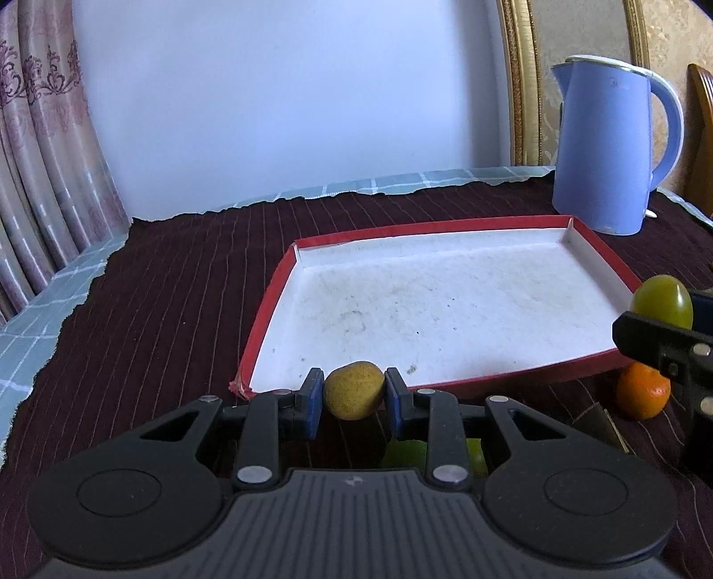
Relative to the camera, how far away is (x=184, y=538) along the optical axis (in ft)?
0.128

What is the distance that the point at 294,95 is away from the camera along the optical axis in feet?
2.351

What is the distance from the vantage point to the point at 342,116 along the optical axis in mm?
744

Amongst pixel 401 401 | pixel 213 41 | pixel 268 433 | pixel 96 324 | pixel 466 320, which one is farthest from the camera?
pixel 213 41

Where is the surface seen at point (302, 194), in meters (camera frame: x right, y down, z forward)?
(-0.093, -0.186, 0.580)

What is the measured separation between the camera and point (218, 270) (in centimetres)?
39.2

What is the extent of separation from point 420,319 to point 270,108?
74.0 cm

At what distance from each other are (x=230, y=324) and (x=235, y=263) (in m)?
0.121

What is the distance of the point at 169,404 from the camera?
0.756 ft

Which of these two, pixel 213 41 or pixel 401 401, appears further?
pixel 213 41

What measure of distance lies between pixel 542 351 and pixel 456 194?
0.314 m

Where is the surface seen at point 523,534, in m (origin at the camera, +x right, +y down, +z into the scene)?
(0.028, 0.040, 0.040)

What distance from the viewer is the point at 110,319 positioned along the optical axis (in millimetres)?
346

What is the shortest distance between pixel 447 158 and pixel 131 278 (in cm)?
75.0

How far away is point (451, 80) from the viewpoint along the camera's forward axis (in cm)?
65.2

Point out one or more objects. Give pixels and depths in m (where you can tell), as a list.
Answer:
- orange (643, 391)
- small yellow-brown fruit (354, 391): 0.132 m
- red tray (268, 321): 0.260 m
- blue electric kettle (611, 147): 0.288 m
- checked tablecloth (40, 321)
- dark cut stub (597, 423): 0.137 m

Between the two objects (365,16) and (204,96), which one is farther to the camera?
(204,96)

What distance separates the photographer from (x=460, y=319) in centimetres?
26.1
